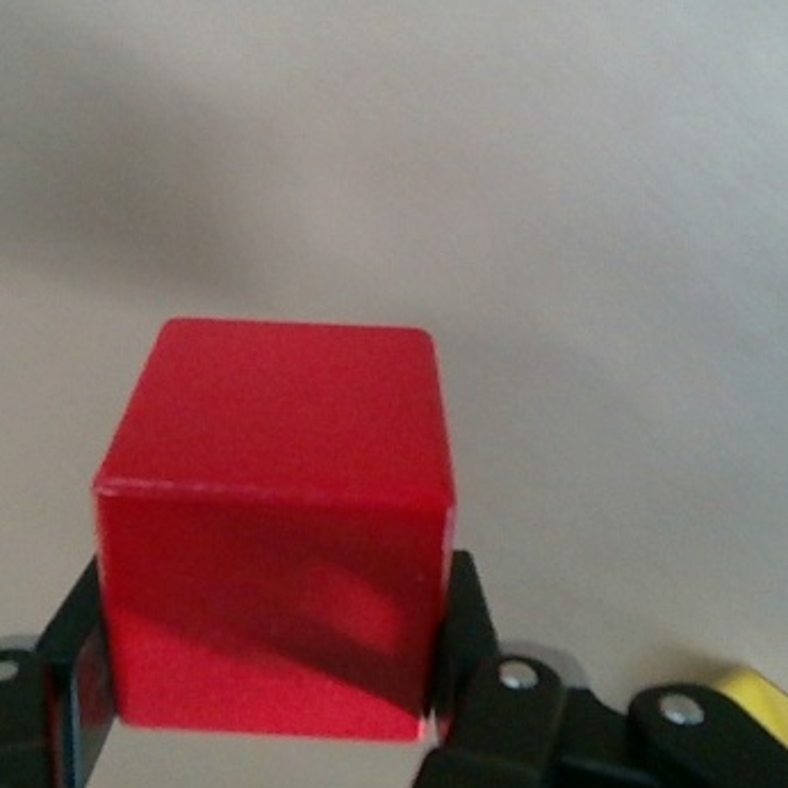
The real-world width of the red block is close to 1.9 inches.
